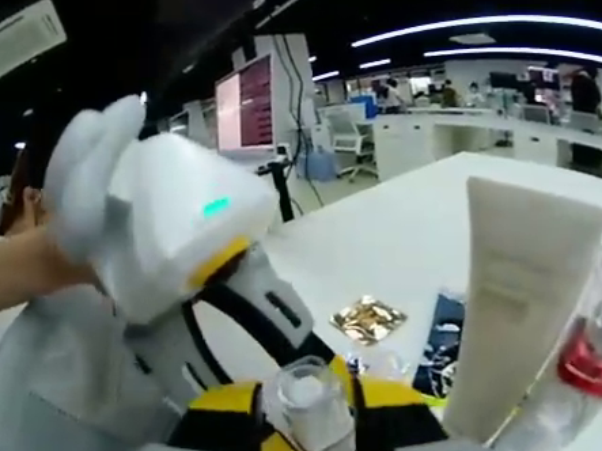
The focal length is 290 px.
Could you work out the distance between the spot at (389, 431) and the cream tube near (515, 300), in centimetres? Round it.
7 centimetres.

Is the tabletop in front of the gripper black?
No, it's white

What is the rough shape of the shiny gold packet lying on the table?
Roughly square

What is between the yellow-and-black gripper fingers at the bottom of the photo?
A clear, cylindrical plastic-looking object

